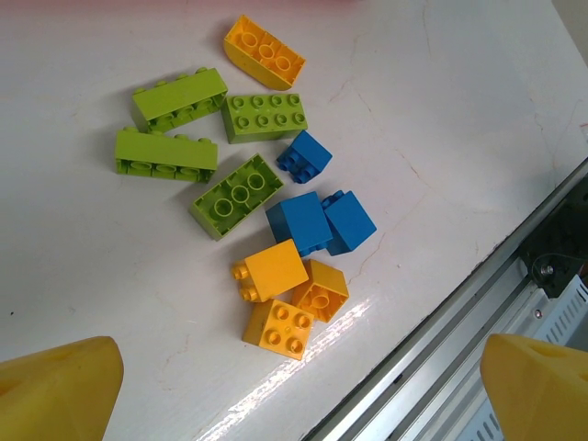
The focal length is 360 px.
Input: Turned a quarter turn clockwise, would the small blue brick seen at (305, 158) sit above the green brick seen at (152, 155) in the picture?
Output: no
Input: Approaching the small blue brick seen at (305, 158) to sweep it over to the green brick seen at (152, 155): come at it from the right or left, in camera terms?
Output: right
